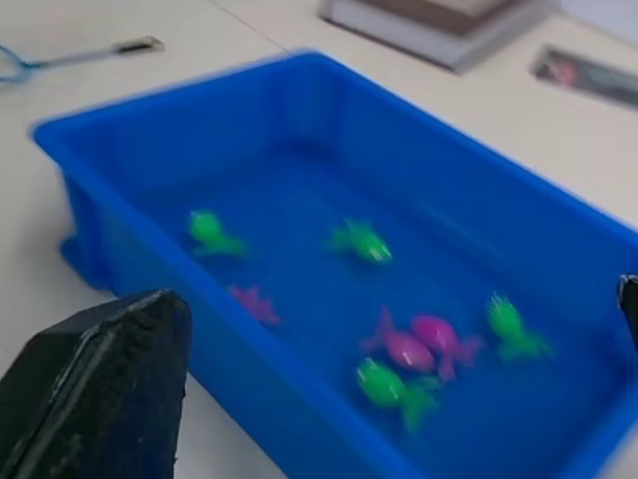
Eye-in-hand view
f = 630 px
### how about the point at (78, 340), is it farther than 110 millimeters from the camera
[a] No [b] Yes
[a]

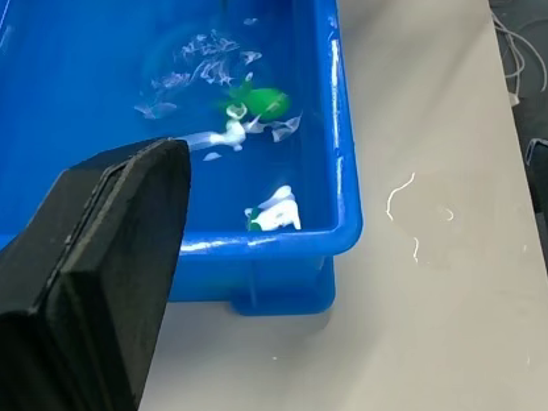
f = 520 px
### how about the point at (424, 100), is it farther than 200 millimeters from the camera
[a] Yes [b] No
[a]

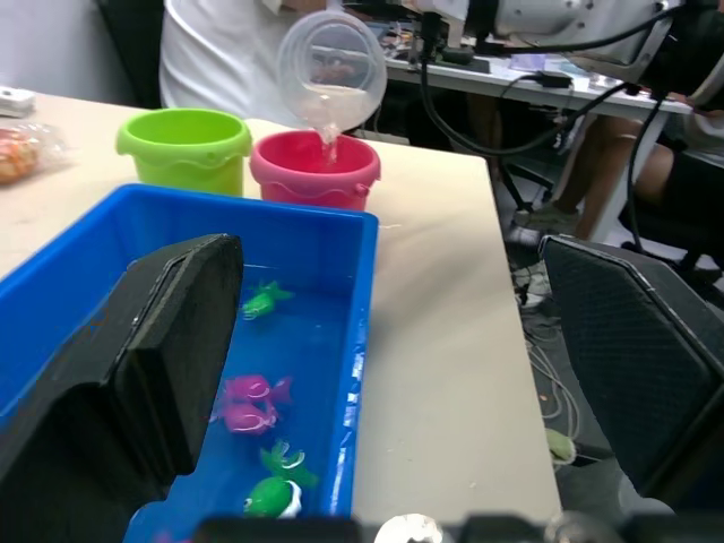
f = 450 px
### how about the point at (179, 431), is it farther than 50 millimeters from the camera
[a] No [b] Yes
[b]

